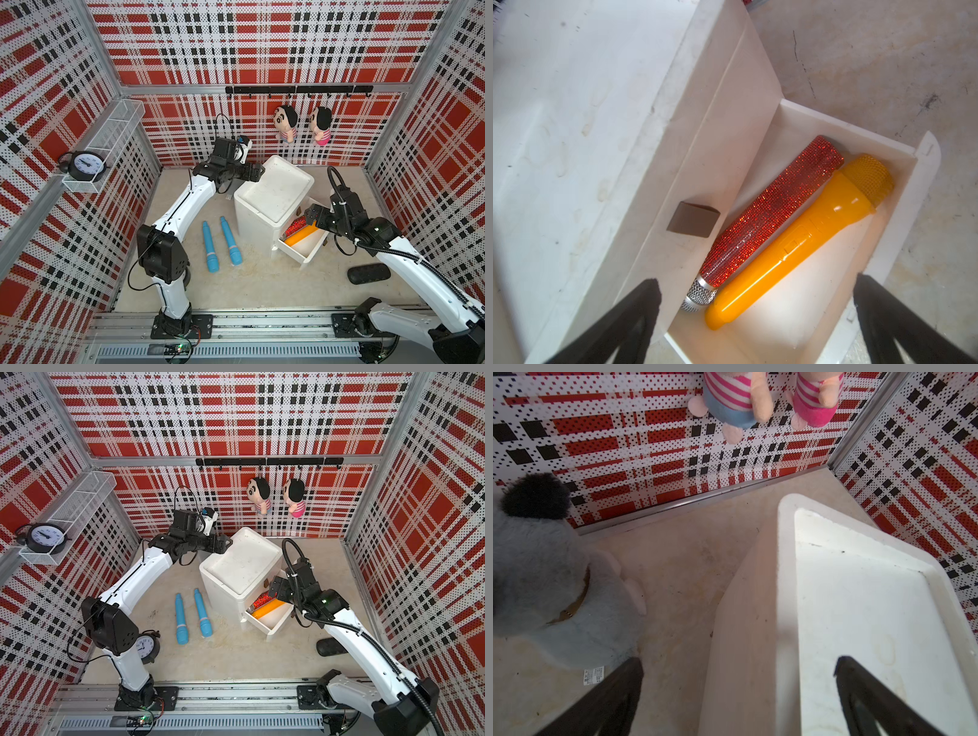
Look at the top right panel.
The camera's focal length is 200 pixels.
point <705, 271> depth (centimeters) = 22.5
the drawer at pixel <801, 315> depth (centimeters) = 21.8
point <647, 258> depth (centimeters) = 13.9
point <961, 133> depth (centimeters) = 23.0
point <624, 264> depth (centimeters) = 12.9
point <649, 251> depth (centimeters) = 13.9
